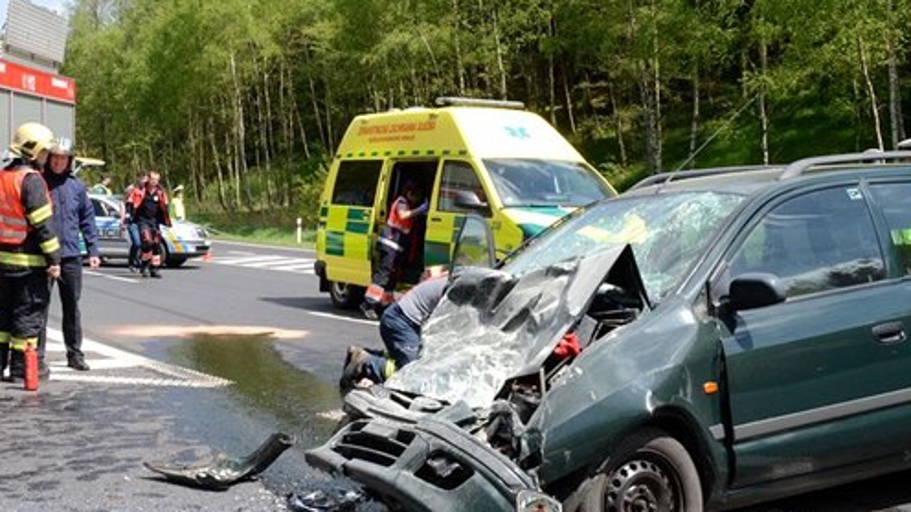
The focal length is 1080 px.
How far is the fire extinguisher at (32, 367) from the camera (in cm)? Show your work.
Edge pixels: (32, 343), (31, 391)
Actual size ≈ 37.8 cm
Apparent size = √((32 - 31)² + (391 - 343)²) = 48 px
Distance from the camera = focal length × actual size / apparent size = 1080 × 37.8 / 48 = 850.5 cm
